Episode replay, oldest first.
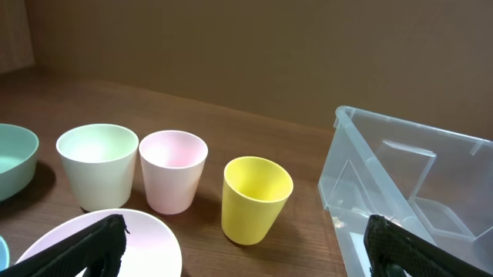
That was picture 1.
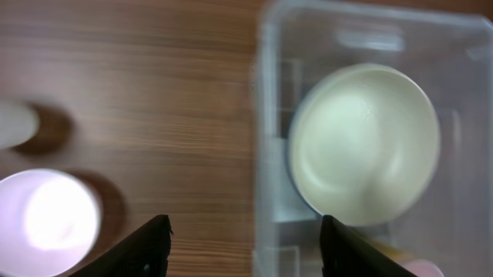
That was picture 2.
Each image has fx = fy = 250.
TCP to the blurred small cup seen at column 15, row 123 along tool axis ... 0.174 metres.
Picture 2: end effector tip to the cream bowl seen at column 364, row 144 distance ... 0.312 metres.
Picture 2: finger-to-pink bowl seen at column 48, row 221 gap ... 0.335 metres.
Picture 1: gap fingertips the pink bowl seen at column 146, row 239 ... 0.184 metres.
